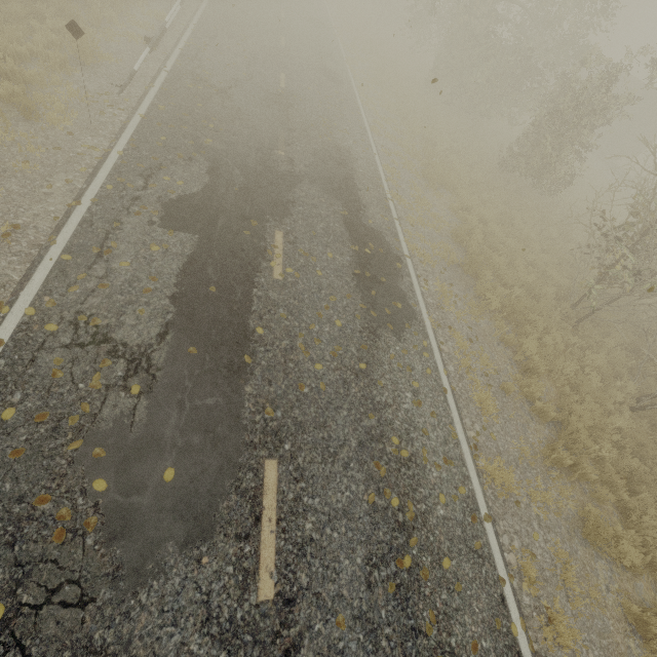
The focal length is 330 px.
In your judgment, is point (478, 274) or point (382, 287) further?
point (478, 274)

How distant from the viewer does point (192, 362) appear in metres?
4.97

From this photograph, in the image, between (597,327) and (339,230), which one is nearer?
(339,230)

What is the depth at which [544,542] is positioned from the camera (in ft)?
18.7

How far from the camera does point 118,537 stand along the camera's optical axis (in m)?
3.56

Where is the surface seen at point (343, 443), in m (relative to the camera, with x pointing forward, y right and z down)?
(5.10, 0.23, 1.79)

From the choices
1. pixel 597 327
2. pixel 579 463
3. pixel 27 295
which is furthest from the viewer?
pixel 597 327

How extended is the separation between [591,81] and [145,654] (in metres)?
18.7

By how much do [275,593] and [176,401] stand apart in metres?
2.65

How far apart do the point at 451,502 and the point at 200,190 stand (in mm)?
7888

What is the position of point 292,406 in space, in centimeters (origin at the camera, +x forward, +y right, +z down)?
(514, -57, 121)

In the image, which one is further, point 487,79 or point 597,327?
point 487,79

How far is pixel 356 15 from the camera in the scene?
1025 inches

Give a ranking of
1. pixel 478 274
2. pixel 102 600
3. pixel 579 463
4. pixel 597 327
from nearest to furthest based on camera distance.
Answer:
pixel 102 600
pixel 579 463
pixel 478 274
pixel 597 327

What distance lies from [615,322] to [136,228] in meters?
12.4

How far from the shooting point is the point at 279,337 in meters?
5.80

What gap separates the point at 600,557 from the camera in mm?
5941

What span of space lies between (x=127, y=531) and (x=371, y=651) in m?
3.08

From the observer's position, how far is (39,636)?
3.00m

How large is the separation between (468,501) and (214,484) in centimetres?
407

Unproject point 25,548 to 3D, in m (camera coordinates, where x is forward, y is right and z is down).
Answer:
(3.29, -3.04, 2.20)

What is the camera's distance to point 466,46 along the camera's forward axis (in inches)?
719

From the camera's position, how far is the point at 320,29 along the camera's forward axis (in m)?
20.0
